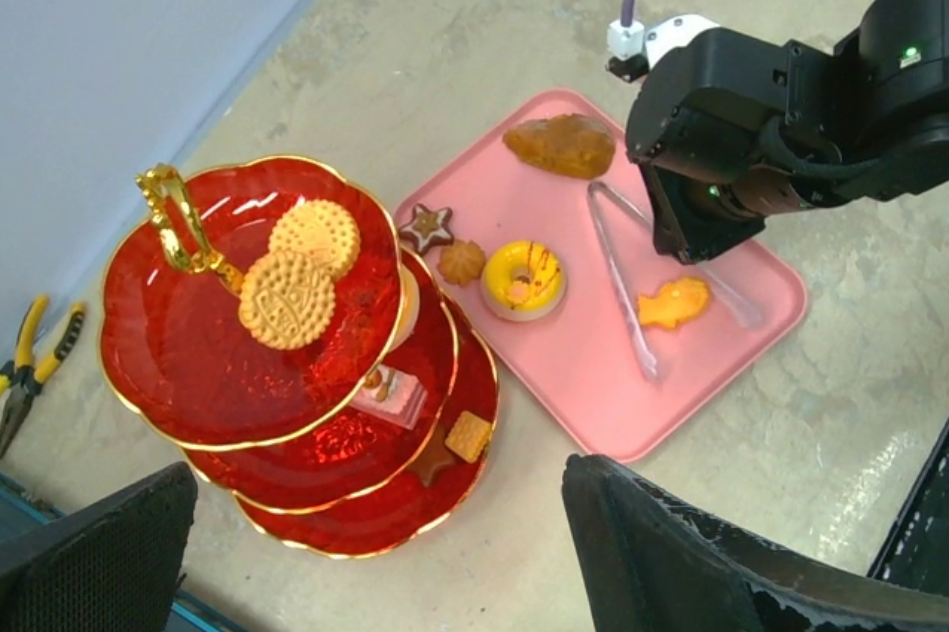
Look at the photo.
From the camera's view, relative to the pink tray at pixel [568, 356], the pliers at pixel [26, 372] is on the left.
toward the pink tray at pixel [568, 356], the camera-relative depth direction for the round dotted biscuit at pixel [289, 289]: farther
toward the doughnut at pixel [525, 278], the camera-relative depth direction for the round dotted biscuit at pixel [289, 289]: farther
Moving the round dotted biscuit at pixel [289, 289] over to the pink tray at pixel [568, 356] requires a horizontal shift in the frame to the right.
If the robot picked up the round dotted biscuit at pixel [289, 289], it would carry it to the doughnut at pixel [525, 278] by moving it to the right in the frame.
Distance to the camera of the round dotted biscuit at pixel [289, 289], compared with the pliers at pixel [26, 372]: closer.
